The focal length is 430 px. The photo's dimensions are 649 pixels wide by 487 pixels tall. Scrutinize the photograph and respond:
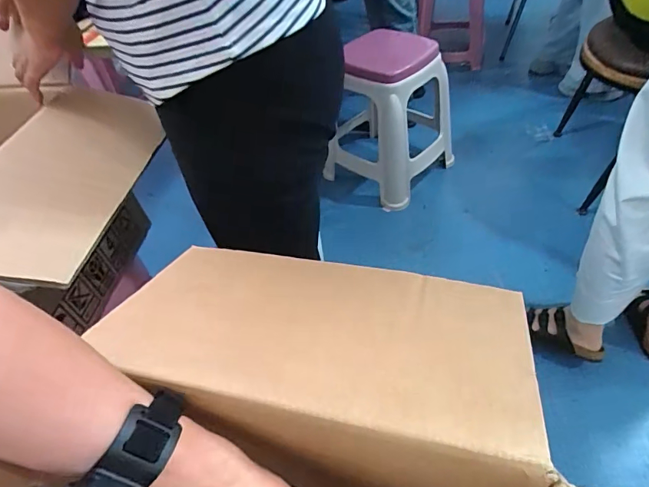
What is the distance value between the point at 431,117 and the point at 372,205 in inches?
16.72

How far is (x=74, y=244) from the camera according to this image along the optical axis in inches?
18.88

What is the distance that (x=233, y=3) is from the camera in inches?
15.64

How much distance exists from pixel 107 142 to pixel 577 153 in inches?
60.20

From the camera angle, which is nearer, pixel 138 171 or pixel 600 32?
pixel 138 171

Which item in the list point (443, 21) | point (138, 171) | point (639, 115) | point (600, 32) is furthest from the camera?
point (443, 21)

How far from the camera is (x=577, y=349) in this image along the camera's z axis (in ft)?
3.186

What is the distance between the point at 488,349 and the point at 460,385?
0.047 m

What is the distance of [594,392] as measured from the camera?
991mm

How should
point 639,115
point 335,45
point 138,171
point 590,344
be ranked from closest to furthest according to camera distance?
point 335,45, point 138,171, point 639,115, point 590,344

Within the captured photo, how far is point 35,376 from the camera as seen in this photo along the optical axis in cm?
25.4

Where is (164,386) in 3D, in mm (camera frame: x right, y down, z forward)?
(-112, 101, 308)

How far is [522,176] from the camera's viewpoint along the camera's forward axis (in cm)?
155.0

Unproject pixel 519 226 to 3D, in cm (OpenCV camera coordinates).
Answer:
(66.6, -5.6, 143.0)

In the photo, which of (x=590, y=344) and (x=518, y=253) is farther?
(x=518, y=253)

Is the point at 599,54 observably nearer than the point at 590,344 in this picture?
No

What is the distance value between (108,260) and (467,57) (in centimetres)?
180.4

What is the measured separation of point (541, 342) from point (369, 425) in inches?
35.88

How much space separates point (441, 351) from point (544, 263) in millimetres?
1139

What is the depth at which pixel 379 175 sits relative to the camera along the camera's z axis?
151.1 cm

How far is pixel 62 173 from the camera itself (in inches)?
22.22

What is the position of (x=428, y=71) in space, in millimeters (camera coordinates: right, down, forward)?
(310, -506, 1256)

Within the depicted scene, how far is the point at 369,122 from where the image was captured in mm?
1655
